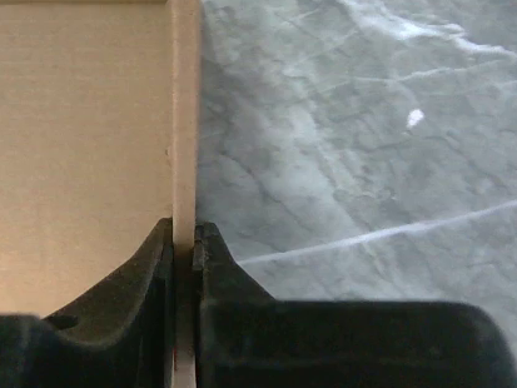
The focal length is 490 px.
| the plain brown cardboard paper box at (0, 44) L-R distance from jaws | left by 2 in |
| distance camera to the plain brown cardboard paper box at (0, 44) | 6 in |
